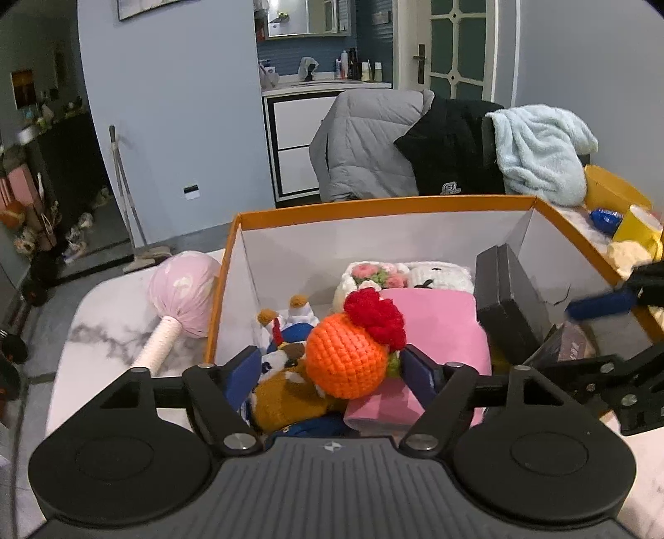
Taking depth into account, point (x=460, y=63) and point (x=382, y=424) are 162.3cm apart.
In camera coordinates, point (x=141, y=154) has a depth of 130.3cm.
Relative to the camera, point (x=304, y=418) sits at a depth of 14.8cm.
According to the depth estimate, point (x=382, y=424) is 13.4cm from the camera.
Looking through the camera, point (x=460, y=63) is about 115.0cm away.
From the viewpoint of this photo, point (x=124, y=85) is 104.6cm away.
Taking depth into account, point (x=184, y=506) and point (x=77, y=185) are 318.9cm apart.
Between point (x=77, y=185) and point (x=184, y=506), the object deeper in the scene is point (x=77, y=185).
